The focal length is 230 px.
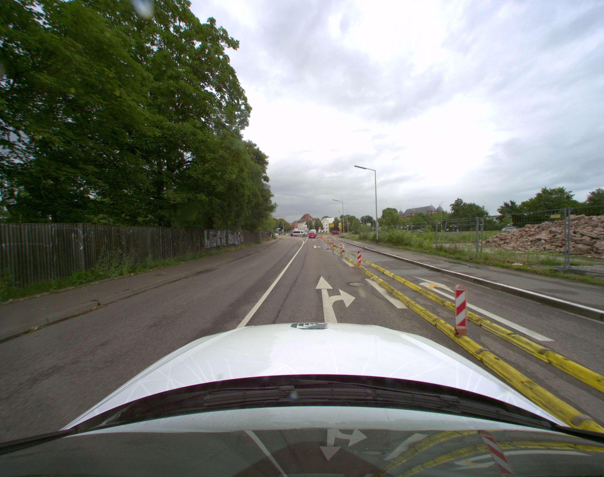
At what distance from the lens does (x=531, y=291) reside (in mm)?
5151

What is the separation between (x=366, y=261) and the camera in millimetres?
11236

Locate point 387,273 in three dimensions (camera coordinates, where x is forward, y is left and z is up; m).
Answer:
(8.02, -2.90, -1.27)

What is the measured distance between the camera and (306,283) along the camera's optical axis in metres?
6.52

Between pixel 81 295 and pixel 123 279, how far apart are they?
209 centimetres

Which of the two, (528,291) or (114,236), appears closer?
(528,291)

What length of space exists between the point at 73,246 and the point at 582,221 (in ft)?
80.3

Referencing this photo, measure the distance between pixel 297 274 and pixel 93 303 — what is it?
539 centimetres

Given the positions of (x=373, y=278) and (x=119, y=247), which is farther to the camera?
(x=119, y=247)

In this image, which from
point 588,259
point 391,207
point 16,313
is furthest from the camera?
point 391,207

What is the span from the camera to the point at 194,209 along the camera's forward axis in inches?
458

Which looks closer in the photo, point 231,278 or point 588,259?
point 231,278

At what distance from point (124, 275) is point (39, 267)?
202cm

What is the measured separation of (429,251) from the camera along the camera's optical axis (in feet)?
45.2

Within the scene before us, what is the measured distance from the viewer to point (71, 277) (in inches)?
269

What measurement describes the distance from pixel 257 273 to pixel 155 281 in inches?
129

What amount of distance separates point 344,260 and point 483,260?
5968 mm

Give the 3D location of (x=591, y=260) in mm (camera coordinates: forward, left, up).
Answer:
(8901, -11252, -891)

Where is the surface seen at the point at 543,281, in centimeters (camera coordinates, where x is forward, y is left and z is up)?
(580, -608, -114)

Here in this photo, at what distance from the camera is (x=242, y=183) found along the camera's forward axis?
1251cm

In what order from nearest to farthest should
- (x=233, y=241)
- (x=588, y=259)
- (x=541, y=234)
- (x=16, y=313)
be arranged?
(x=16, y=313) < (x=588, y=259) < (x=541, y=234) < (x=233, y=241)

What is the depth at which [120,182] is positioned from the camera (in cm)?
846

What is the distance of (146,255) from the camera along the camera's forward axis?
1046cm
